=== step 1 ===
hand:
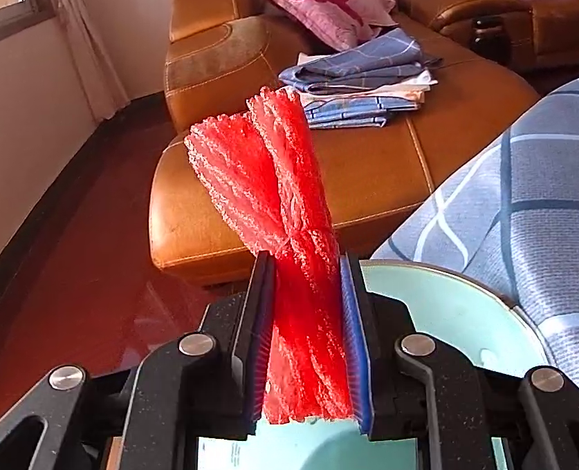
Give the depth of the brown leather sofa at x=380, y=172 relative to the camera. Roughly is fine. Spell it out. three feet
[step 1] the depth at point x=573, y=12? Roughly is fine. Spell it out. five feet
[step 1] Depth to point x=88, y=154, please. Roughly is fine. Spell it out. seven feet
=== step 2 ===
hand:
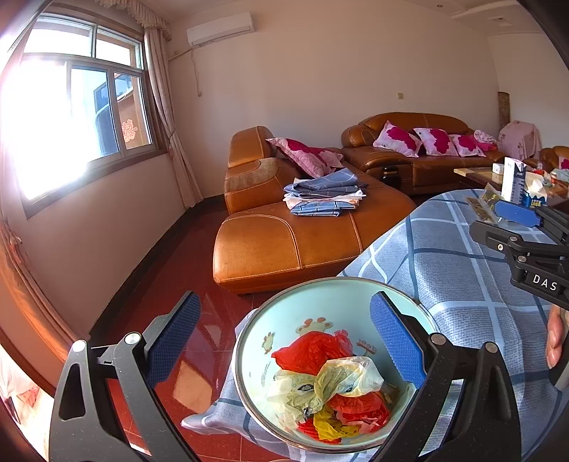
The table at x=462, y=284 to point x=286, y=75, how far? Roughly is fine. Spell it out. nine feet
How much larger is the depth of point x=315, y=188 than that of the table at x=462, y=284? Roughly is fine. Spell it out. three feet
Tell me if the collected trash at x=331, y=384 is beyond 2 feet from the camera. no
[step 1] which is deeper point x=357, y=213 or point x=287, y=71 point x=287, y=71
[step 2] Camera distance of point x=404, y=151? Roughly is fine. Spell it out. six feet
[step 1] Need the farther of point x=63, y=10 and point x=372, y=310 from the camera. point x=63, y=10
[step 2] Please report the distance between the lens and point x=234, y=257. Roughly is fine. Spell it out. three feet
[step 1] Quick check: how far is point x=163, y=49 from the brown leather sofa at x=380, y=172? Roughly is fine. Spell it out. seven feet
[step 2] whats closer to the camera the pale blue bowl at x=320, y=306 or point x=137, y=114 the pale blue bowl at x=320, y=306
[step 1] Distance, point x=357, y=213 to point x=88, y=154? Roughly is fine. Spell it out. six feet
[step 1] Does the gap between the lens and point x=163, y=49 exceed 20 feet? no
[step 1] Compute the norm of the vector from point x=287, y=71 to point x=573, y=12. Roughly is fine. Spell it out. five feet
